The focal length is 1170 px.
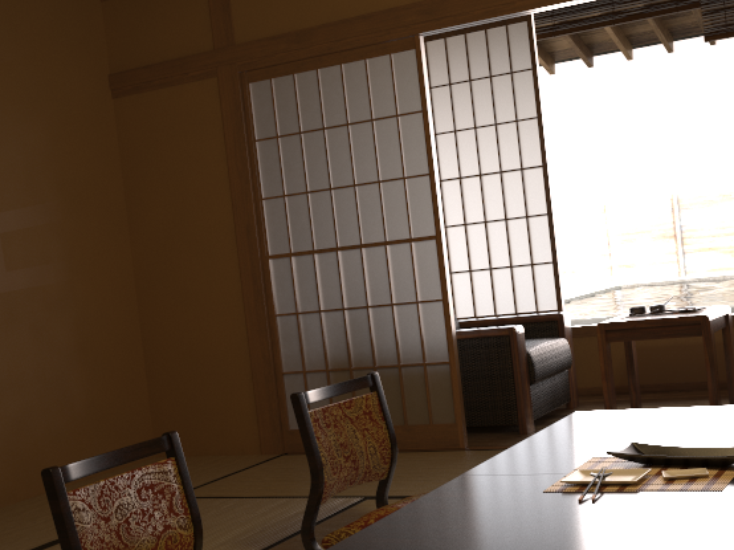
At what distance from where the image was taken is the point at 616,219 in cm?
1296

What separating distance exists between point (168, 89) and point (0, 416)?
190 centimetres

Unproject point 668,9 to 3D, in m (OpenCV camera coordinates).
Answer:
(1.69, -1.48, 6.65)

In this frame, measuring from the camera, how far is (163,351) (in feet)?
20.5

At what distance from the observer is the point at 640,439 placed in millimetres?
3220

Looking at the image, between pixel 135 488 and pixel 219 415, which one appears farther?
pixel 219 415

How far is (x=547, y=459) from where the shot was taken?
10.1 ft

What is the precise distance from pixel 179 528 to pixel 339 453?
2.94ft

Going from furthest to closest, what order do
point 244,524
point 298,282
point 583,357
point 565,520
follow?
point 298,282 → point 583,357 → point 244,524 → point 565,520

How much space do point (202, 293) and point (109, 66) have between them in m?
1.32

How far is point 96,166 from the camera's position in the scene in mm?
6103

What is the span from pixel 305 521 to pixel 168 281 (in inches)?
110

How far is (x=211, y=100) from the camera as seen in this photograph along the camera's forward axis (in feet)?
19.7

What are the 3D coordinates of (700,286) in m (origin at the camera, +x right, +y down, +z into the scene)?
(3.02, 0.11, 10.71)

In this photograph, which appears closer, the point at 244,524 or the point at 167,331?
the point at 244,524

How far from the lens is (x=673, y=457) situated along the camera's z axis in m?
2.77

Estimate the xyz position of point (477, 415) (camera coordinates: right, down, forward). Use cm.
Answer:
(55, 70, 581)

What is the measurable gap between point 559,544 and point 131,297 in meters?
4.38

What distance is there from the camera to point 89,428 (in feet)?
19.2

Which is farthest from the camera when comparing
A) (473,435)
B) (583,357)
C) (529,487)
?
(583,357)

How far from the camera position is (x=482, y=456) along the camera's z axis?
5244 mm

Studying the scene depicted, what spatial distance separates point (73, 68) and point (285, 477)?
2404 mm

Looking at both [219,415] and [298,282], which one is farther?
[298,282]
